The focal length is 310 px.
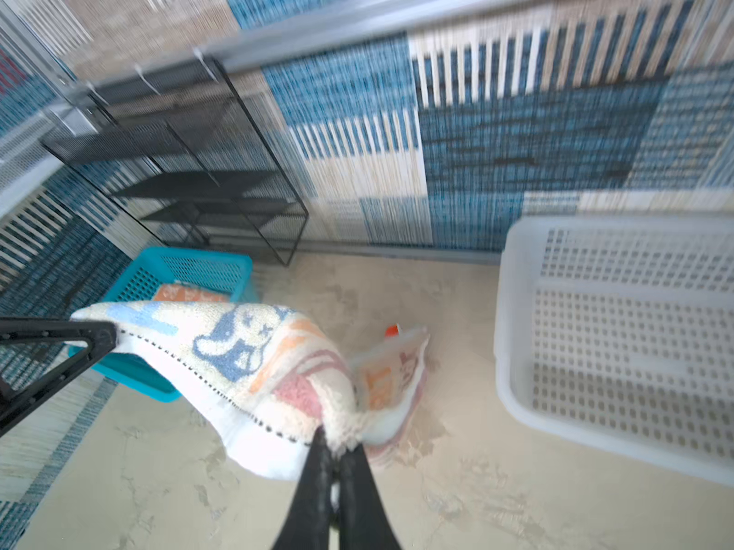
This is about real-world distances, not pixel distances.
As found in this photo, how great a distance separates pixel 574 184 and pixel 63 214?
2.961 ft

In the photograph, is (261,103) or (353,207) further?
(353,207)

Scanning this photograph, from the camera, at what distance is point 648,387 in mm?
412

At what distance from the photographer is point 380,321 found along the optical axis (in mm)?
550

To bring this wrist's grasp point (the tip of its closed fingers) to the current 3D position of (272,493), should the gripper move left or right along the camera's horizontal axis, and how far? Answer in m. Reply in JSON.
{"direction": "left", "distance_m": 0.126}

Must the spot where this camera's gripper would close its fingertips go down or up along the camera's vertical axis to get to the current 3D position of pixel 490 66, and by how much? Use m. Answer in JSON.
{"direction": "up", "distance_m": 0.280}

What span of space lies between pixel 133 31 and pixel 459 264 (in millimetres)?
631

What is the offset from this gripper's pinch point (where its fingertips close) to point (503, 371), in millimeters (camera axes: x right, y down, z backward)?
(160, 50, -269)

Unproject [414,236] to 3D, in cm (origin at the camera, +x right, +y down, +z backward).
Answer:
(9.1, -7.3, -63.4)

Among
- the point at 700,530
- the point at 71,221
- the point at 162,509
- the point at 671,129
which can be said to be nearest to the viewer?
the point at 700,530

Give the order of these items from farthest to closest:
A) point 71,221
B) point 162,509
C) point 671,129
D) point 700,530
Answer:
point 71,221, point 162,509, point 671,129, point 700,530

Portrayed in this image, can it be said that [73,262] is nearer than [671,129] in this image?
No

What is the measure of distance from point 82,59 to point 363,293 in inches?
25.00

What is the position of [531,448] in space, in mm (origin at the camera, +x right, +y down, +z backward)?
(197, 198, -405)

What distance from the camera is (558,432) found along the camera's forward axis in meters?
0.318

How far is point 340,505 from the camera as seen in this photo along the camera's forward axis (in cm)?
7.0

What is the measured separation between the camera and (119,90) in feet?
1.554

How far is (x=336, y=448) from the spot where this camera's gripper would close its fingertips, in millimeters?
12

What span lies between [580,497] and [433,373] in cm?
19.6

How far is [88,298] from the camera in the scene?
61.0cm

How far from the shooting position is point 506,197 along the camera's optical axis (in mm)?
515

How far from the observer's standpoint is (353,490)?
6.9cm

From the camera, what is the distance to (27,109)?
499mm

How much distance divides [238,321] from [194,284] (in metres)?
0.607

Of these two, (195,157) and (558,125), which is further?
(558,125)

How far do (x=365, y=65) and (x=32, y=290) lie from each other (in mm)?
703

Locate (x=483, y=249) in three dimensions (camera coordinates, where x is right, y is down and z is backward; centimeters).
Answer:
(21.5, -4.6, -60.9)
